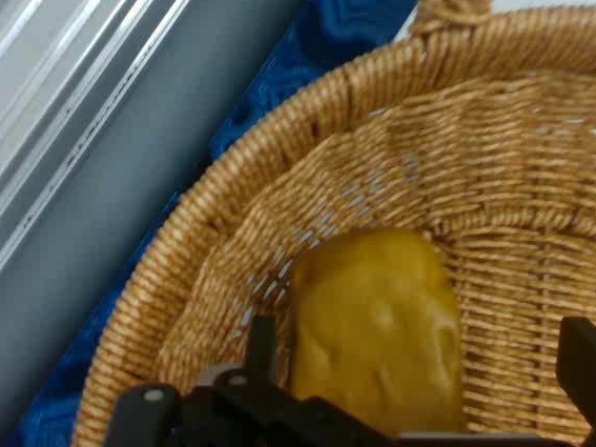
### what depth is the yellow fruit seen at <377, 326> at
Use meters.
Its depth is about 0.180 meters.

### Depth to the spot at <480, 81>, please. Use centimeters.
It's roughly 19.0 centimeters from the lens.

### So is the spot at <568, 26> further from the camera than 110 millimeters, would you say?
yes

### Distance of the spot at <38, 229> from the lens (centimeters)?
Looks like 39.4 centimeters.

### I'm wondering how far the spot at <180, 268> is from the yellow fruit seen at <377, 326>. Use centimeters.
Around 5.8 centimeters, point to point.

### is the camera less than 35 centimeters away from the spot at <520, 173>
yes

